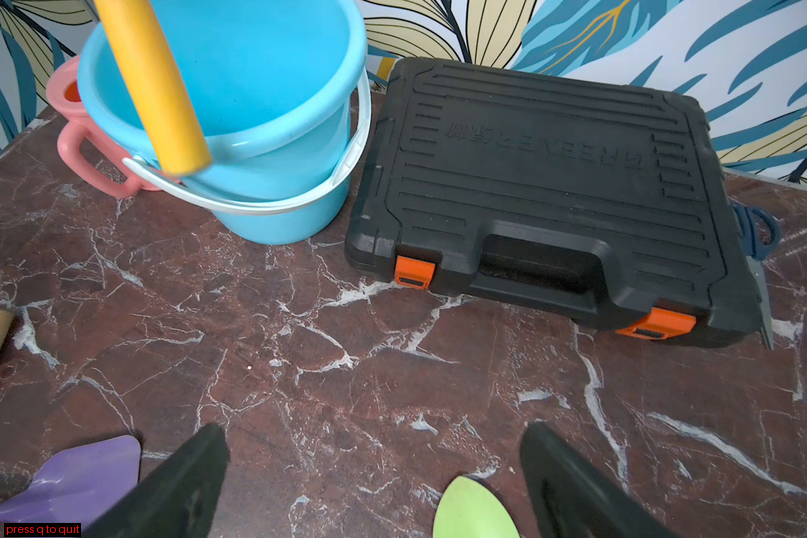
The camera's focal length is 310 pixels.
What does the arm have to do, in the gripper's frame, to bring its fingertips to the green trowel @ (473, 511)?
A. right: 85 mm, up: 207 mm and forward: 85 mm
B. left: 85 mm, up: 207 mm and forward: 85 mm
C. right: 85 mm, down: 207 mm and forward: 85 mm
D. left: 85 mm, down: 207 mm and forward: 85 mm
C
